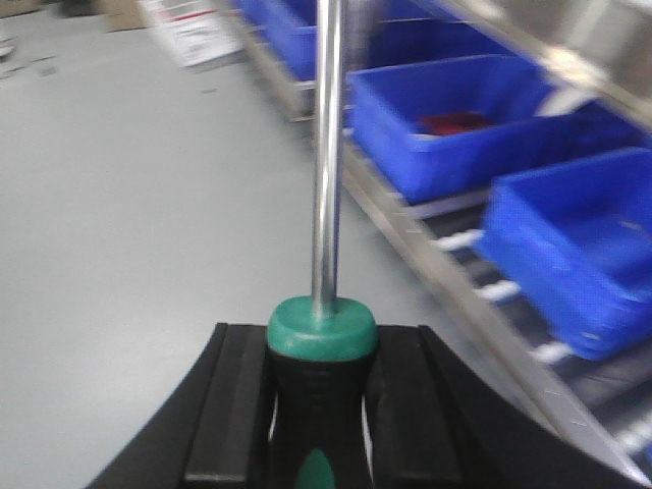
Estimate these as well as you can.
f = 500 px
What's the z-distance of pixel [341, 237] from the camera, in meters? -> 1.567 m.
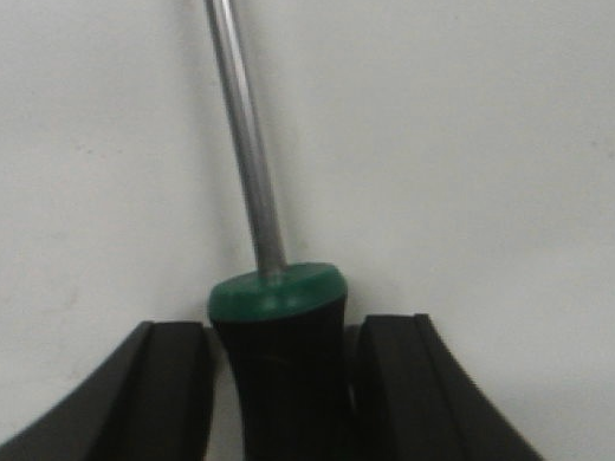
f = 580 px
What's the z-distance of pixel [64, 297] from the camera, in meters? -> 0.130 m.
